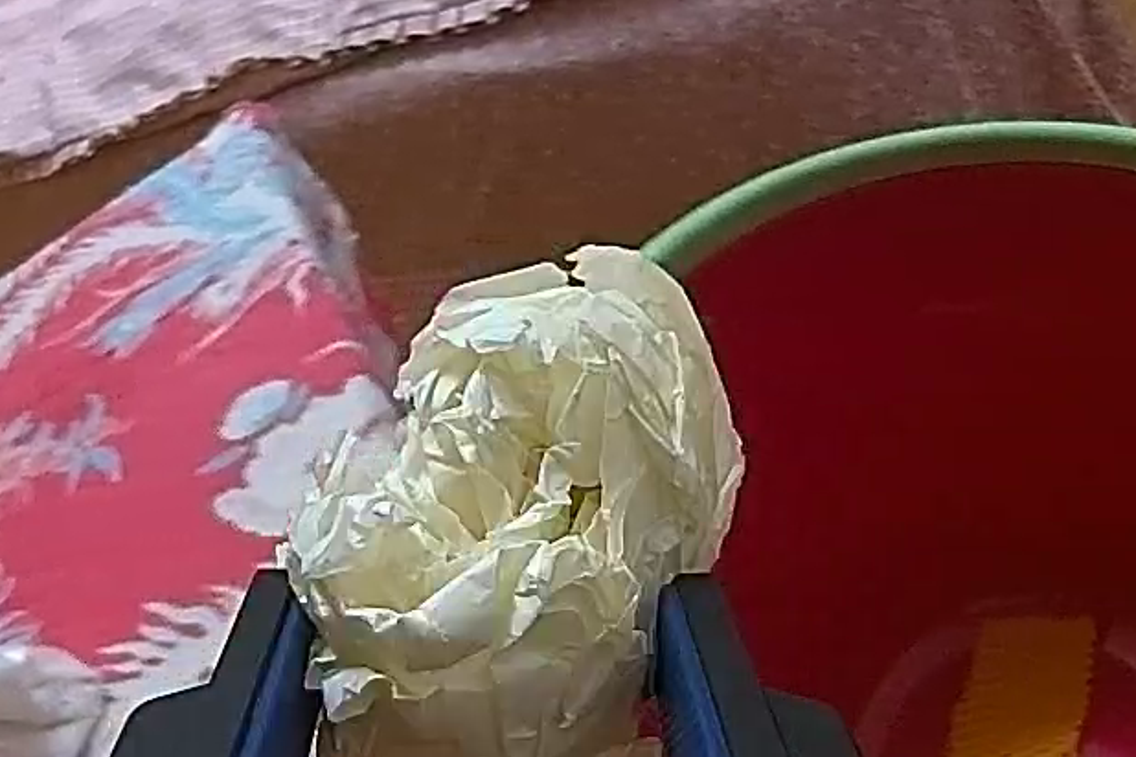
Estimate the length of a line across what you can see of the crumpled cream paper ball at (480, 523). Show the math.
Actual size ~ 4.0 cm
Opposite edges: (321, 475), (671, 582)
Size in the image = sqrt((671 - 321)**2 + (582 - 475)**2) = 366 px
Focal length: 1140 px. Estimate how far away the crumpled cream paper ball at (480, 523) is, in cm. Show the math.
Distance from the camera = focal length * actual size / size in the image = 1140 * 4.0 / 366 = 12.5 cm
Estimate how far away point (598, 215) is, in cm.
76.3
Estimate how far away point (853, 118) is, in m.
0.638
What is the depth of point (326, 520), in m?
0.118
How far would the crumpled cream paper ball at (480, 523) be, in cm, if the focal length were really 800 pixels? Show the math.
Distance from the camera = focal length * actual size / size in the image = 800 * 4.0 / 366 = 8.7 cm
